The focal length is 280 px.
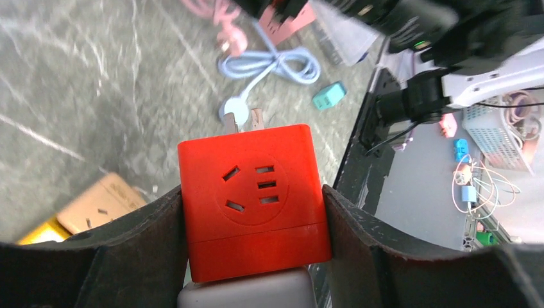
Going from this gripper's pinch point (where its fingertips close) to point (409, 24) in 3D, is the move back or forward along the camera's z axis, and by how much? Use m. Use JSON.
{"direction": "forward", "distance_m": 0.052}

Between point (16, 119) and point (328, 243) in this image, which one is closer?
point (328, 243)

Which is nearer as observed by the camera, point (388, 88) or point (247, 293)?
point (247, 293)

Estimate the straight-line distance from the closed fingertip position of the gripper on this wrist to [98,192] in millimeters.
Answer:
171

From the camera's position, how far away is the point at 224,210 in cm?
11.2

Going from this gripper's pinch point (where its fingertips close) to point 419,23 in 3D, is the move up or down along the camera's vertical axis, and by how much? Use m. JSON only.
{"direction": "up", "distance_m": 0.114}

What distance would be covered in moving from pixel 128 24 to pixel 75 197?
8.10 inches

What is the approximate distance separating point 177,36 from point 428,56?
0.960 ft

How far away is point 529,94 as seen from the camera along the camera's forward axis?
32.53 inches

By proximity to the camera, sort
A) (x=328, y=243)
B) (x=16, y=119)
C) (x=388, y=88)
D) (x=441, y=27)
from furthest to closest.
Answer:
(x=388, y=88) → (x=16, y=119) → (x=441, y=27) → (x=328, y=243)

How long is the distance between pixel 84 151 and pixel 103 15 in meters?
0.155

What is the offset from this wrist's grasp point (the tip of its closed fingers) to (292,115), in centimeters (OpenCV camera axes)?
(4.0, -8.3, 30.3)

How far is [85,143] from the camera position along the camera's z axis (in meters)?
0.288

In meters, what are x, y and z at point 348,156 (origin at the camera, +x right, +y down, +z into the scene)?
(0.144, 0.002, 0.516)

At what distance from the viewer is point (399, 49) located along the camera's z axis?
0.750 ft

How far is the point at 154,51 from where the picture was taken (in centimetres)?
33.8

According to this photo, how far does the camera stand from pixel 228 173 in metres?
0.115

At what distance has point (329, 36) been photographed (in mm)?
475

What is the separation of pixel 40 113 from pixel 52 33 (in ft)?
0.282

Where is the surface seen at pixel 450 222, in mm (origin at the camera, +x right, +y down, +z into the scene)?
(465, 175, 713)

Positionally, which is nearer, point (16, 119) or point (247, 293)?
point (247, 293)

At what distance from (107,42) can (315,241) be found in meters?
0.326

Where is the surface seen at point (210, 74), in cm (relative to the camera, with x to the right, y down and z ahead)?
(-8.3, -11.0, 37.7)

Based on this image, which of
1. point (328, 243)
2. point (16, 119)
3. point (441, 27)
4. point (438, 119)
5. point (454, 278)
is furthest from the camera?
point (438, 119)

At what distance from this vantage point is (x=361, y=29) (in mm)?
516

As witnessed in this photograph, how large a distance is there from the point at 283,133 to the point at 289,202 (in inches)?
1.15

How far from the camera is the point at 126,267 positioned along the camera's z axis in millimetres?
73
